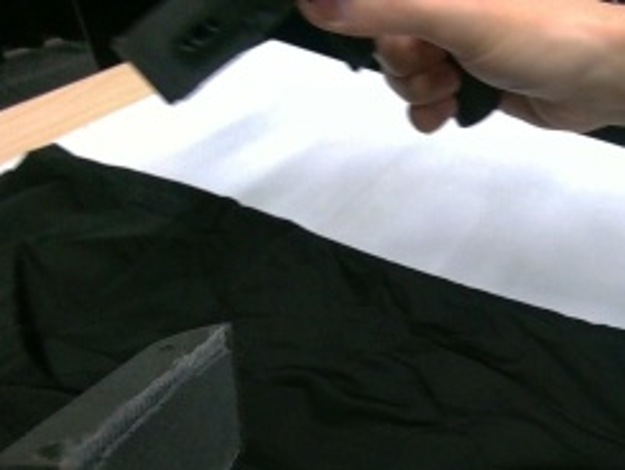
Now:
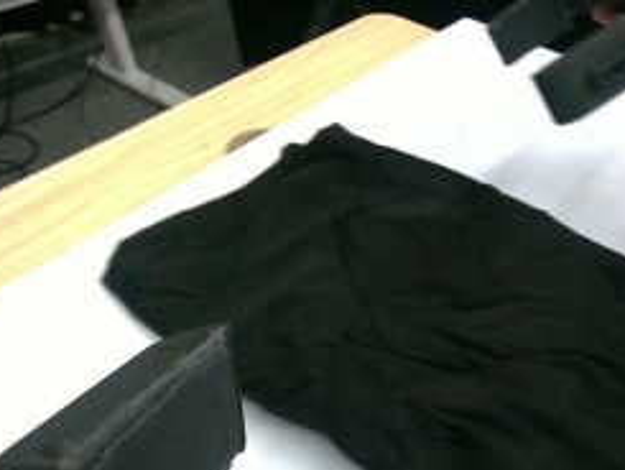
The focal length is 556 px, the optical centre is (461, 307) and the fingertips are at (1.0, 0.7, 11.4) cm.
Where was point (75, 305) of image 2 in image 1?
out of view
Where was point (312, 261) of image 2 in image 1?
out of view
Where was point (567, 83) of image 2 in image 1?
[153, 52]
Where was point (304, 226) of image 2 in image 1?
out of view
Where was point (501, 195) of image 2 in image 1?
[239, 206]
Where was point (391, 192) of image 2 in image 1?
[118, 214]
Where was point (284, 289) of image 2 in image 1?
out of view
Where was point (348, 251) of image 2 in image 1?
[32, 279]
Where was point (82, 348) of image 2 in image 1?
out of view
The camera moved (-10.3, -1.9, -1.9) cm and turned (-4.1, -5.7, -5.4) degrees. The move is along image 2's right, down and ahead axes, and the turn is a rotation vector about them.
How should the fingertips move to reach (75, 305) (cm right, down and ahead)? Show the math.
Match in image 1: out of view, so can't triangulate
Depth ~ 26.2 cm
Right of the camera ~ -18.4 cm
Down from the camera ~ -0.1 cm
Offset = (right, down, depth) - fingertips = (-18.4, -0.1, 26.2) - (1.0, 0.7, 11.4) = (-19.4, -0.8, 14.8) cm
Between the fingers? no
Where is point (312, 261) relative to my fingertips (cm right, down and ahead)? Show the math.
Match in image 1: out of view, so can't triangulate
Depth ~ 26.4 cm
Right of the camera = (x - centre x) * depth / focal length = (312 - 461) * 26.4 / 556 = -7.1 cm
Down from the camera = (y - centre y) * depth / focal length = (261 - 307) * 26.4 / 556 = -2.2 cm
Offset = (right, down, depth) - fingertips = (-7.1, -2.2, 26.4) - (1.0, 0.7, 11.4) = (-8.1, -2.9, 15.0) cm
Between the fingers? no
